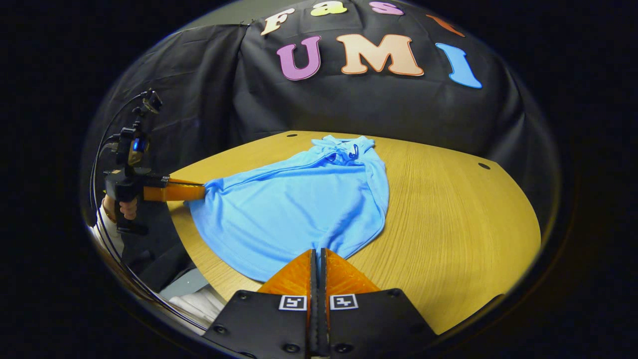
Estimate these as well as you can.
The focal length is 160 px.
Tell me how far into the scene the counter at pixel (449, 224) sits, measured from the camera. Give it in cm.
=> 17.3
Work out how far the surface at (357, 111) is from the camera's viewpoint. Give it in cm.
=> 66.0
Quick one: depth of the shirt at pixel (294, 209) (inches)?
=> 9.4
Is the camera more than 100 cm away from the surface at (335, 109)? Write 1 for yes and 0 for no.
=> 0
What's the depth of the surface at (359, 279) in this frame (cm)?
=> 8.8
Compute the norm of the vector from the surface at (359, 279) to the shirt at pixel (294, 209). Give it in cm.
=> 16.7
